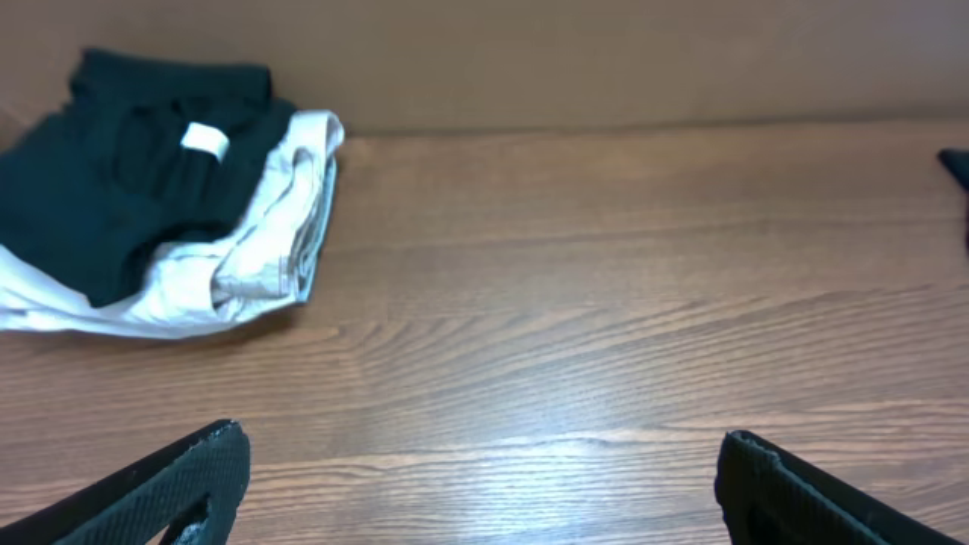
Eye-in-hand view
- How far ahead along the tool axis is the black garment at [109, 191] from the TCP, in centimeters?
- 29.3 centimeters.
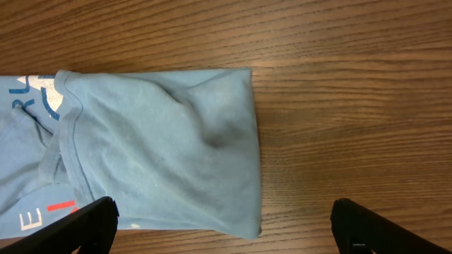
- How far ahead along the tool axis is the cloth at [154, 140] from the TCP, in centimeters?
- 15.8 centimeters.
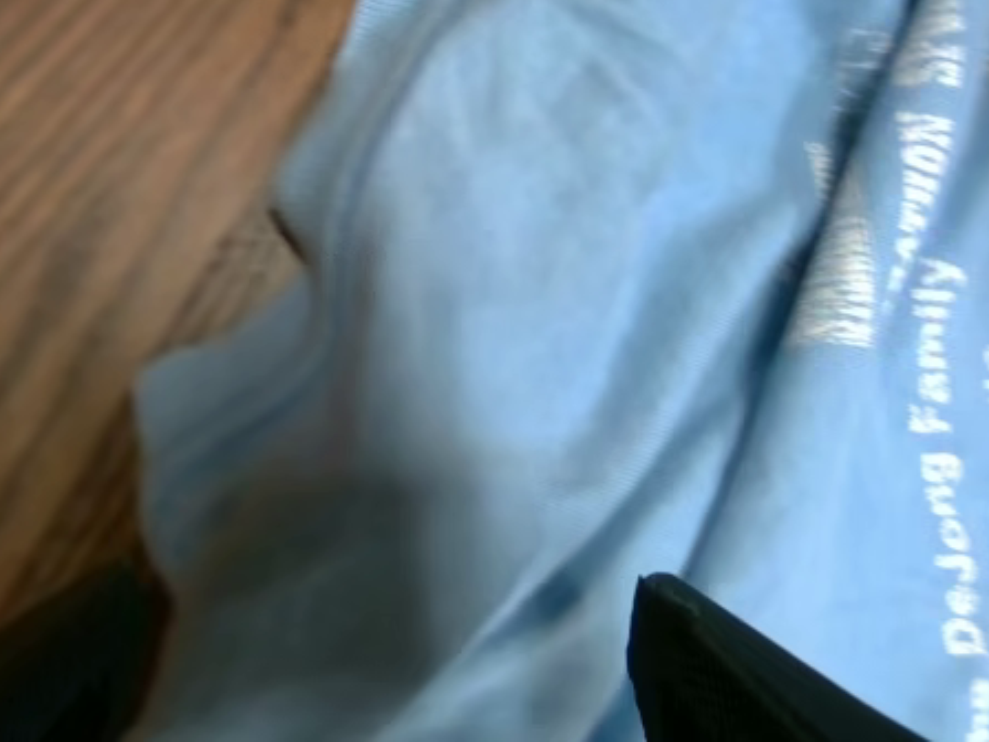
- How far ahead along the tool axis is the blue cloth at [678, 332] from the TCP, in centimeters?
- 6.7 centimeters.
